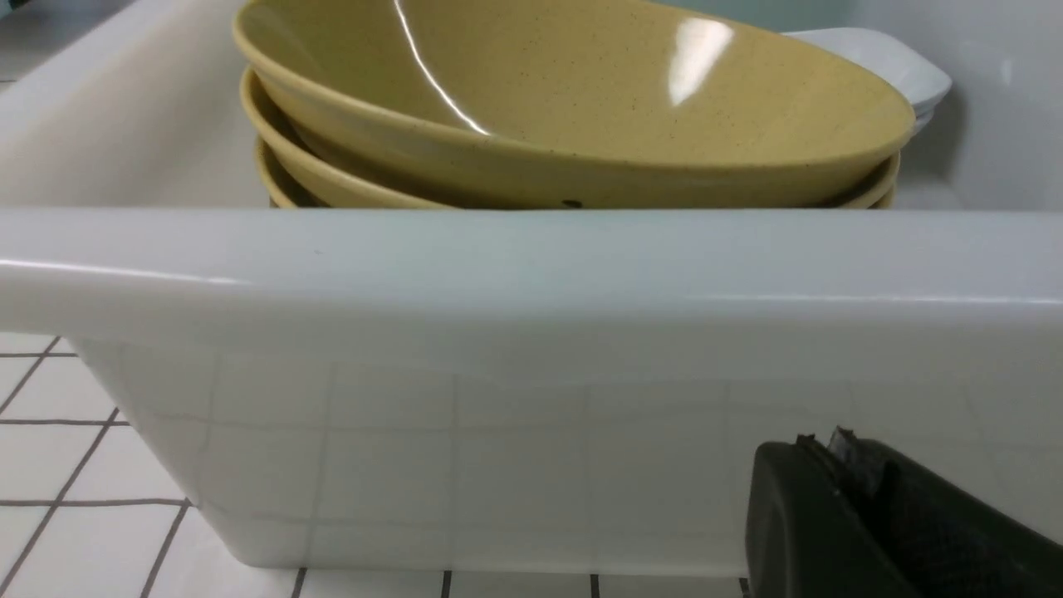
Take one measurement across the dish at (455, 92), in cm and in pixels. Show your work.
True span: about 20.2 cm
Edge pixels: (276, 103), (907, 103)
Span in the image = 907 - 276 = 631 px
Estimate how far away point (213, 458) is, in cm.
20.7
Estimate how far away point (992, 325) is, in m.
0.13
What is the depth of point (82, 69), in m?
0.21
